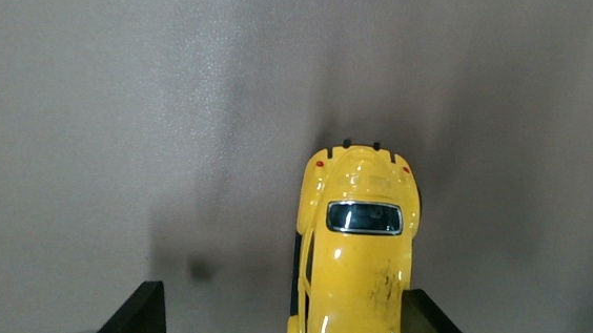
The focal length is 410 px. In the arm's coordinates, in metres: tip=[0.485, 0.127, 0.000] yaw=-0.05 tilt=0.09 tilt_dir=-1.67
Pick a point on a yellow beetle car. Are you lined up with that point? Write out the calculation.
Yellow beetle car: pixel (353, 281)
Going straight down, the gripper lands at: (287, 275)
Gap right in the picture: about 0.025 m
Gap up in the picture: about 0.016 m
Picture right, in the arm's axes = (cos(yaw), sin(yaw)) = (cos(-0.05), sin(-0.05)) = (0.999, -0.050)
Picture up, in the arm's axes = (-sin(yaw), cos(yaw)) = (0.050, 0.999)
Move = gap right * picture right + gap up * picture up = 0.025 * (0.999, -0.050) + 0.016 * (0.050, 0.999) = (0.026, 0.015) m
Goal = tip + move = (0.485, 0.127) + (0.026, 0.015) = (0.511, 0.142) m
Length of the move = sqrt(0.026^2 + 0.015^2) = 0.030 m
Lined up (within 0.02 m)? 0.030 >= 0.02, so no
